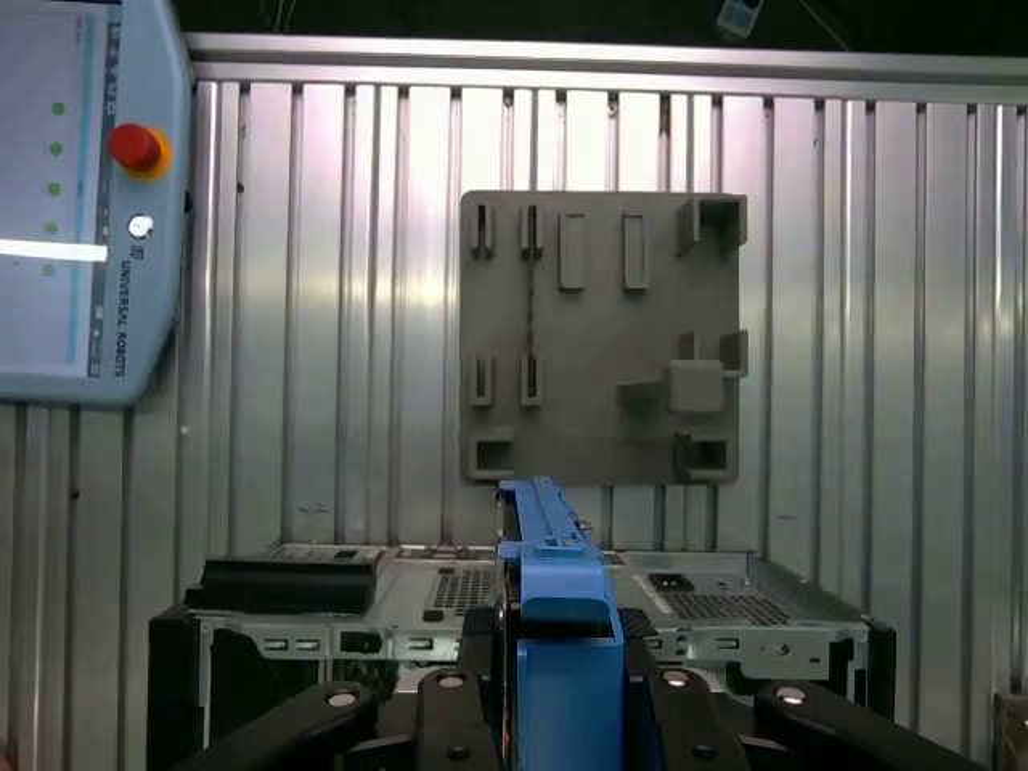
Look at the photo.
the grey fixture tray span across (m): 0.20
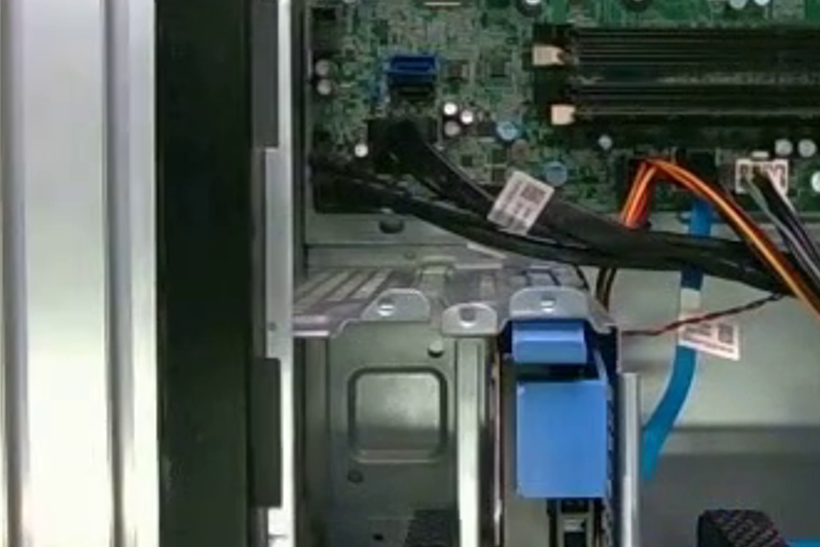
the blue bracket @ column 562, row 384 span across (m): 0.02
